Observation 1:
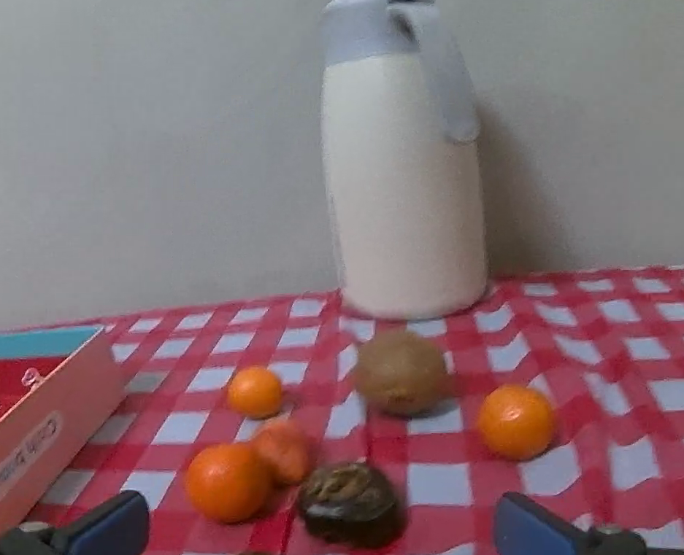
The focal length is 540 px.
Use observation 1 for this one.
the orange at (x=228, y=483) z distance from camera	0.219 metres
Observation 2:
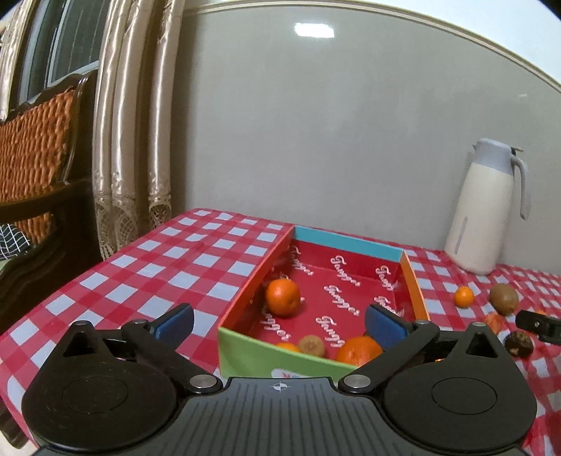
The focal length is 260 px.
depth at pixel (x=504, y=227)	0.361 metres
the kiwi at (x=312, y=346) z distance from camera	0.203 metres
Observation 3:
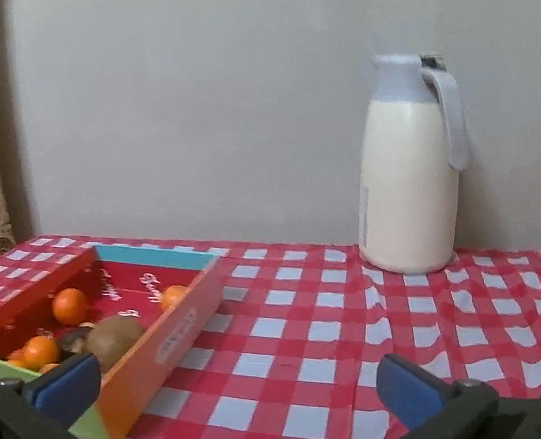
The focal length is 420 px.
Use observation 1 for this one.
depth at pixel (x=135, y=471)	0.275 metres
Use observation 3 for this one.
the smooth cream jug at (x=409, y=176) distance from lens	0.465 metres
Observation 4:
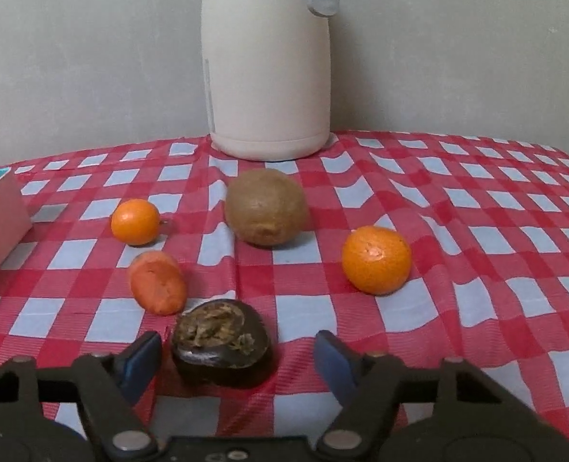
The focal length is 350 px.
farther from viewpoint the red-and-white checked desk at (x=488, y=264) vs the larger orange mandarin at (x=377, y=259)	the red-and-white checked desk
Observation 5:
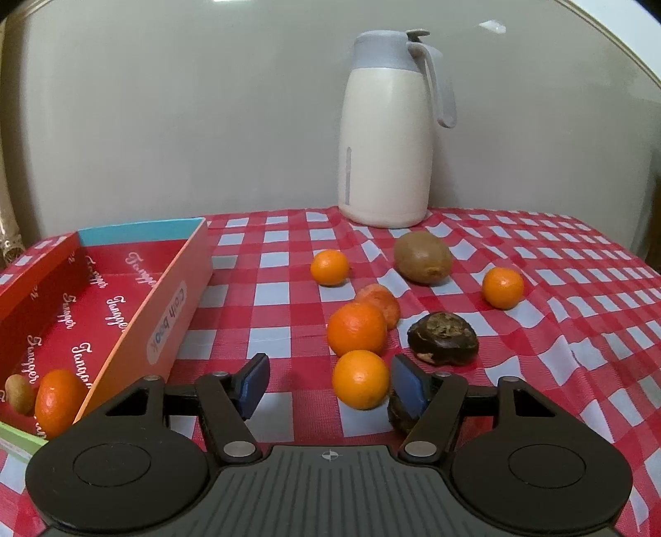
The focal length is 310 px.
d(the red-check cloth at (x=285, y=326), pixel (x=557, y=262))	0.347 metres
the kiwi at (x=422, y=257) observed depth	0.254 metres
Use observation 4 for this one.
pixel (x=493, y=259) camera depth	0.214 metres
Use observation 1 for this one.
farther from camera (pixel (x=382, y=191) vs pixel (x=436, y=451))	pixel (x=382, y=191)
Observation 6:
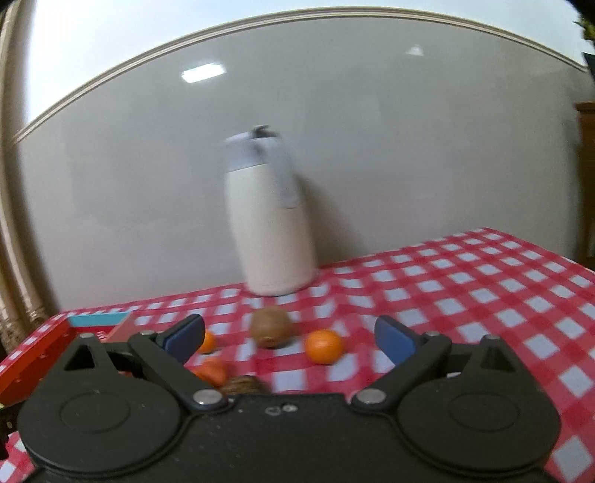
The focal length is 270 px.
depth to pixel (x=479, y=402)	0.046 metres
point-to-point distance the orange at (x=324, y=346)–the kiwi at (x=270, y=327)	0.070 metres
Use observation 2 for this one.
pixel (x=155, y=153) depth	0.527 metres
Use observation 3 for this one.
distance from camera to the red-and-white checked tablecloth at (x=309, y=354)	0.361 metres
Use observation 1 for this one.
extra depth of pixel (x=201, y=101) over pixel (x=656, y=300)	0.119 metres
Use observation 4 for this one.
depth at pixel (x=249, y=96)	0.300 metres
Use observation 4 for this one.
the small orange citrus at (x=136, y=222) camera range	0.212 metres
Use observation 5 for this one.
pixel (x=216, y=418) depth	0.072 metres
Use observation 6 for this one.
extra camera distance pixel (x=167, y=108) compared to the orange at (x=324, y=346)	0.220 metres
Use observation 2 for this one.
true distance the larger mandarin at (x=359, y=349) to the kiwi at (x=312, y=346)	0.041 metres
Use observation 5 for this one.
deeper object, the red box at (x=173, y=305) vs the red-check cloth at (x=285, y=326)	the red-check cloth
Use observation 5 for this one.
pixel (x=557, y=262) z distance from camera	0.320 metres
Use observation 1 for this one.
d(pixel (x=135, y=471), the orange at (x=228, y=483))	0.090 metres
